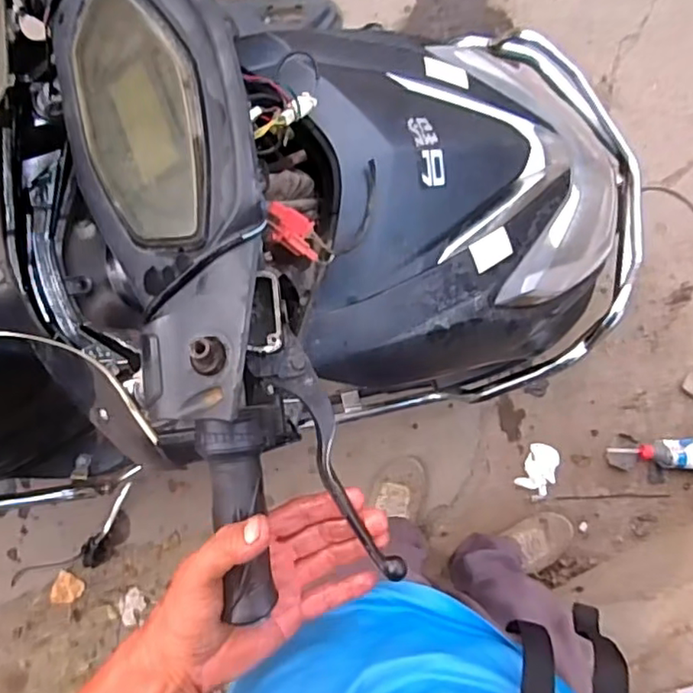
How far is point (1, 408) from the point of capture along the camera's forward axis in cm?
83.4

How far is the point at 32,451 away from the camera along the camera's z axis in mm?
949

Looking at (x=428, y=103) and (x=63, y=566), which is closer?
(x=428, y=103)

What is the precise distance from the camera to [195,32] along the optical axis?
0.368 m

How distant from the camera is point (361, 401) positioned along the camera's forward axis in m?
1.047

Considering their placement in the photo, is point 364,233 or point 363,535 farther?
point 364,233

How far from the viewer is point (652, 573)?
1207 millimetres

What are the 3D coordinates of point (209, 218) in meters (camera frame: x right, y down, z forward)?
(-0.083, -0.078, 0.364)

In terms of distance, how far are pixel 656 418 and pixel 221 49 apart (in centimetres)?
129.4

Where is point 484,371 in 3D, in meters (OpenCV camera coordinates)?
(0.193, 0.036, 0.876)

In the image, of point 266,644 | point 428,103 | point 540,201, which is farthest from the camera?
point 540,201

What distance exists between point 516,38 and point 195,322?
0.666 metres

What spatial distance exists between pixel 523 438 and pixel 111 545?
98.7cm

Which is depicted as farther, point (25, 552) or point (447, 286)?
point (25, 552)

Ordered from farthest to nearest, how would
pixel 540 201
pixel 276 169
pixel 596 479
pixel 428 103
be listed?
pixel 596 479 > pixel 540 201 > pixel 428 103 > pixel 276 169

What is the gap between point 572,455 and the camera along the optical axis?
1.367m

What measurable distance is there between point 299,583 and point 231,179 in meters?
0.285

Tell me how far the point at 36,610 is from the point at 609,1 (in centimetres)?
194.2

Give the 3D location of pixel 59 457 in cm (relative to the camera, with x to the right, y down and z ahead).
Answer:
(-48.3, 18.6, 99.7)

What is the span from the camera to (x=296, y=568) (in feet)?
1.438

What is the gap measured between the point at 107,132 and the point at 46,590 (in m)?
1.371

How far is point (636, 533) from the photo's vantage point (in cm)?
133.2

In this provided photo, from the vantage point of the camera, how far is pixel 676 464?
1.283 metres
